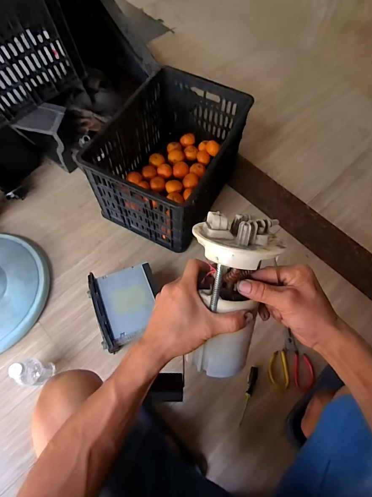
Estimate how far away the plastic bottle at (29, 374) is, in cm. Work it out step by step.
Edges: (7, 371), (56, 371)
Real size ≈ 12.0 cm
Size in pixels = 56 − 7 = 49 px
Focal length ≈ 290 px
Distance from the camera = focal length × real size ÷ size in pixels = 290 × 12.0 ÷ 49 = 71.0 cm
